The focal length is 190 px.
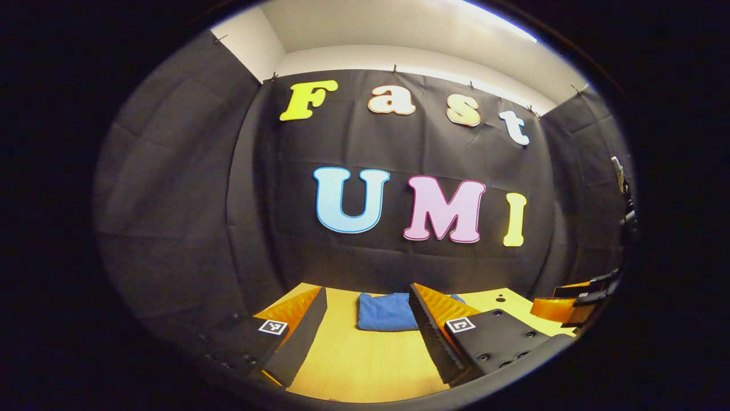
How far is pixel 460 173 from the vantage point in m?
0.780

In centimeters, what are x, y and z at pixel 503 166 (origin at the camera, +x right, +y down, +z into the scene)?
(76.0, -26.4, 75.2)

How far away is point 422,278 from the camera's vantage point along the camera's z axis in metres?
0.775

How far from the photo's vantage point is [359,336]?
433mm

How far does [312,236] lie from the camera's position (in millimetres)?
839

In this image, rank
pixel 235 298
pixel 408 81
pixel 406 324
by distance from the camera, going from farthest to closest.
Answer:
pixel 408 81
pixel 235 298
pixel 406 324

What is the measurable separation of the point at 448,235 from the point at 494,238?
0.271m

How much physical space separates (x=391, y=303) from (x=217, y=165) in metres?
1.077

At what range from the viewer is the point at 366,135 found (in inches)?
32.87

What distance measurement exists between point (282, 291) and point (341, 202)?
664mm

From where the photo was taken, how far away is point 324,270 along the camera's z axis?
82.9cm

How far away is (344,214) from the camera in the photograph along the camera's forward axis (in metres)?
0.817

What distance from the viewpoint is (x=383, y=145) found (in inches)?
32.56

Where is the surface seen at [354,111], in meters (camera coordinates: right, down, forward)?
(-0.049, -0.598, 0.849)

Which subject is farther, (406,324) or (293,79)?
(293,79)

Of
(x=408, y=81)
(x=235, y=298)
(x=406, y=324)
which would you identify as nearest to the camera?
(x=406, y=324)

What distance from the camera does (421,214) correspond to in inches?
31.09

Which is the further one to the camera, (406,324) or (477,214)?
(477,214)

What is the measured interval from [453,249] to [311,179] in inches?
30.59

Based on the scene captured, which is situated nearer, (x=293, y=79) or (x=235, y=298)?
(x=235, y=298)

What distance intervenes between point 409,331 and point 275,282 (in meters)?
0.738

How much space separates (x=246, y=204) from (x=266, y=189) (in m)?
0.135

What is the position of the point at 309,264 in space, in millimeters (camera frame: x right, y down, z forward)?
(-265, 308, 838)
